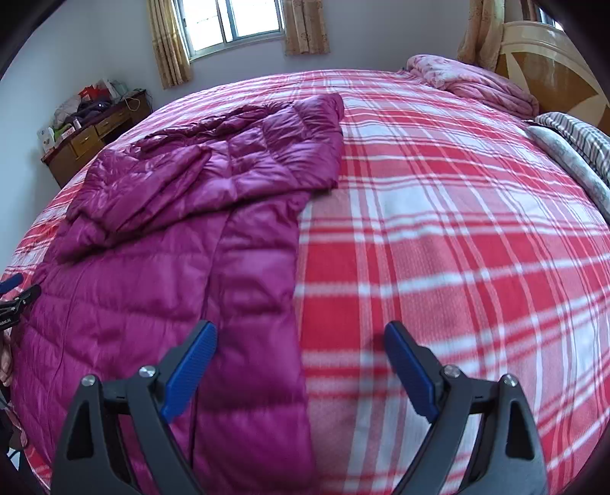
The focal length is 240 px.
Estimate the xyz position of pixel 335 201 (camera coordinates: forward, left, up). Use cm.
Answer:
(17.7, -3.0, 4.5)

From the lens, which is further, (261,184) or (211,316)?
(261,184)

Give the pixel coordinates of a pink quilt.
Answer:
[480, 88]

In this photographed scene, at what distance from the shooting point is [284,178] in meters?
0.166

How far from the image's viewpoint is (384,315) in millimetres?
114

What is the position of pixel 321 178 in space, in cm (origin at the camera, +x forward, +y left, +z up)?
(17.1, -1.9, 6.2)

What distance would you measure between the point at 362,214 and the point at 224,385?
0.467ft

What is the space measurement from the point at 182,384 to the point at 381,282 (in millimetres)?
112

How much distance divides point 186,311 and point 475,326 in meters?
0.160

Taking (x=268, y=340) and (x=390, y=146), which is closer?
(x=268, y=340)

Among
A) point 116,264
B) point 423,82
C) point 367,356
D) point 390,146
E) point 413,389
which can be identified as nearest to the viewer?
point 413,389

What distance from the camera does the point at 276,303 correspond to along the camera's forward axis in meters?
0.114

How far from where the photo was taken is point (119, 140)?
2.130 ft

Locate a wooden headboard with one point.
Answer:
(553, 65)

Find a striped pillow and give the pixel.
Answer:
(572, 141)

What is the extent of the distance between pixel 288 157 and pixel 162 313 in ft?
0.505

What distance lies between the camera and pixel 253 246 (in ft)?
0.451

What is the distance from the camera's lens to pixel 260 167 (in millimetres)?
181

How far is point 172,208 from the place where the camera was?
0.159m

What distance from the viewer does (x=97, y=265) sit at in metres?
0.146
